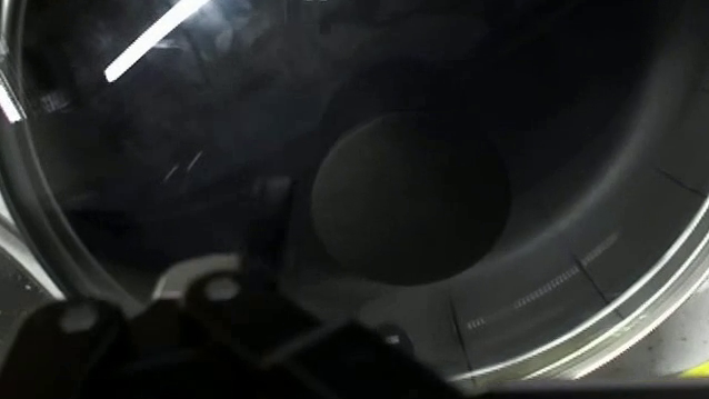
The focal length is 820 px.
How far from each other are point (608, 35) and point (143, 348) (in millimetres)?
258

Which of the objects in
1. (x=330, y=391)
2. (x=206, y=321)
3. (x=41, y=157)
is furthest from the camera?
(x=41, y=157)

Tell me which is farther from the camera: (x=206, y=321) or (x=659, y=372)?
(x=659, y=372)

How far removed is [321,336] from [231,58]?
23.5 cm

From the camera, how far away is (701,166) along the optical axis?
12.94 inches

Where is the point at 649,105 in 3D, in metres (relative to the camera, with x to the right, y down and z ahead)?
(0.124, -0.040, 0.338)

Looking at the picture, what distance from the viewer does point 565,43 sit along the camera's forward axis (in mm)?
326

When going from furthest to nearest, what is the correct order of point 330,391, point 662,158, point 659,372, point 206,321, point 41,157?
point 659,372 > point 662,158 > point 41,157 > point 206,321 > point 330,391

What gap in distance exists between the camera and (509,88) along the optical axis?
13.24 inches

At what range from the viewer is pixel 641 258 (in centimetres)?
35.4

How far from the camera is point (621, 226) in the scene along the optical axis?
14.35 inches

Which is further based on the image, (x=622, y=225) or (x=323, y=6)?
(x=622, y=225)

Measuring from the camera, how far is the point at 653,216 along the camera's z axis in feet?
1.158

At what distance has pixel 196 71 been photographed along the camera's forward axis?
318mm

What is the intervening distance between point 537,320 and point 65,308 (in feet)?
0.960

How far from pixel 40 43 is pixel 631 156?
24.4 centimetres

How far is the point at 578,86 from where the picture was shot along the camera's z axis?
335 mm

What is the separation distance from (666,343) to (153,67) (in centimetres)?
28.6

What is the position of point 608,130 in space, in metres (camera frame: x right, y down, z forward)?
(0.109, -0.030, 0.348)

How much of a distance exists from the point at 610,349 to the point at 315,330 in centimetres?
27.9

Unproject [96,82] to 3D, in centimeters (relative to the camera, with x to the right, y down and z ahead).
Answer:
(-9.8, -4.5, 30.7)

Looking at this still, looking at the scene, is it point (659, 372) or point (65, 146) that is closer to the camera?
point (65, 146)

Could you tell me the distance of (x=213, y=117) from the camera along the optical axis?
33.0cm
